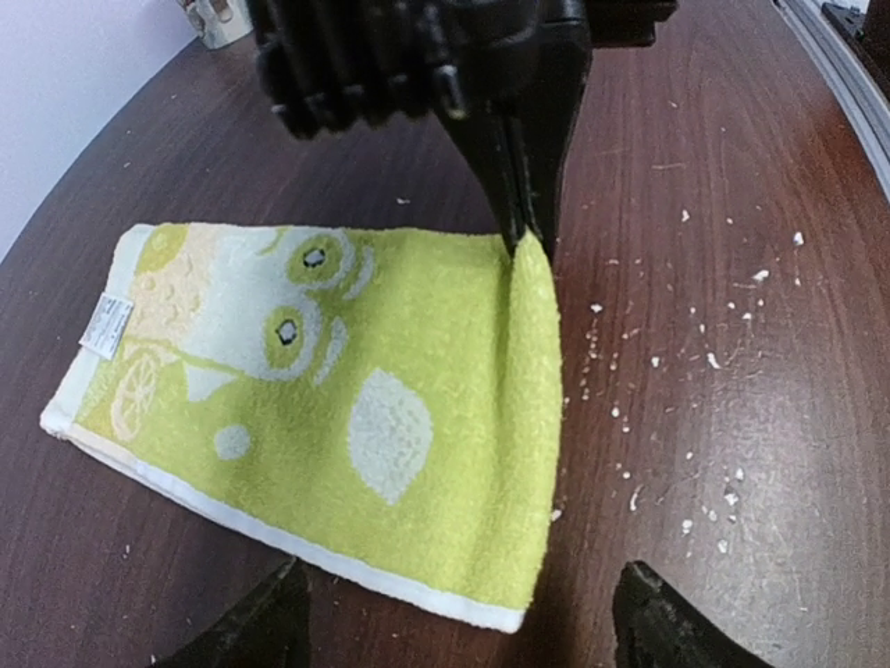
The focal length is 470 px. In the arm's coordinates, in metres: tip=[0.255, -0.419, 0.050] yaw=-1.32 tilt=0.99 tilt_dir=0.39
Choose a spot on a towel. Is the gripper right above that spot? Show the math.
Towel: pixel (341, 393)
Spot straight below the gripper: (482, 594)
Gap right in the image ≈ -0.047 m
Gap up in the image ≈ 0.065 m
Image right, in the arm's axes = (cos(yaw), sin(yaw)) = (cos(-1.32), sin(-1.32)) = (0.248, -0.969)
Image up, in the arm's axes = (-sin(yaw), cos(yaw)) = (0.969, 0.248)
Move = gap right × image right + gap up × image up = -0.047 × (0.248, -0.969) + 0.065 × (0.969, 0.248) = (0.051, 0.062) m
Goal = tip + move = (0.255, -0.419) + (0.051, 0.062) = (0.306, -0.357) m
Distance to move = √(0.051² + 0.062²) = 0.080 m
Lined up (within 0.02 m)? 0.080 ≥ 0.02, so no
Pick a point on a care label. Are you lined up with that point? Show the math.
Care label: pixel (103, 334)
Spot straight below the gripper: (482, 594)
Gap right in the image ≈ -0.194 m
Gap up in the image ≈ 0.103 m
Image right, in the arm's axes = (cos(yaw), sin(yaw)) = (cos(-1.32), sin(-1.32)) = (0.248, -0.969)
Image up, in the arm's axes = (-sin(yaw), cos(yaw)) = (0.969, 0.248)
Move = gap right × image right + gap up × image up = -0.194 × (0.248, -0.969) + 0.103 × (0.969, 0.248) = (0.052, 0.214) m
Goal = tip + move = (0.255, -0.419) + (0.052, 0.214) = (0.307, -0.205) m
Distance to move = √(0.052² + 0.214²) = 0.220 m
Lined up (within 0.02 m)? 0.220 ≥ 0.02, so no
